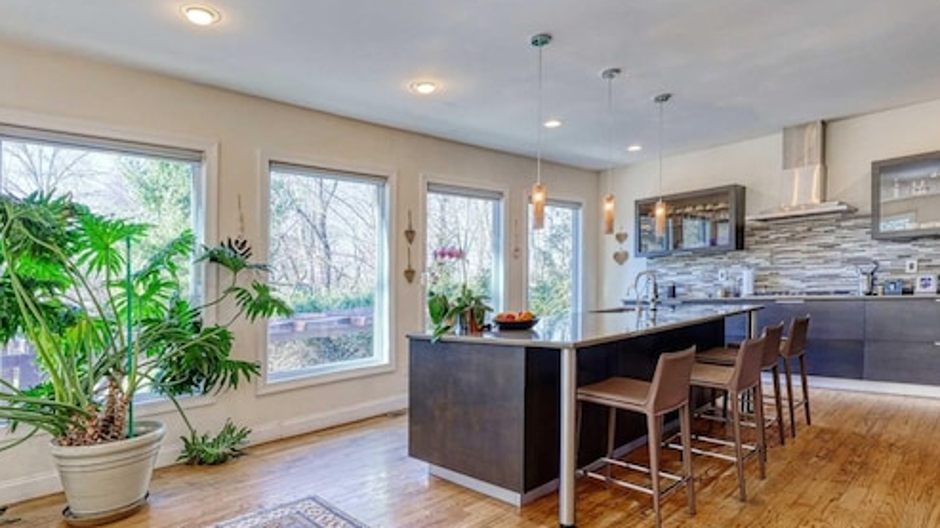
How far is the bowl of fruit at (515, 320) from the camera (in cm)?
312.5
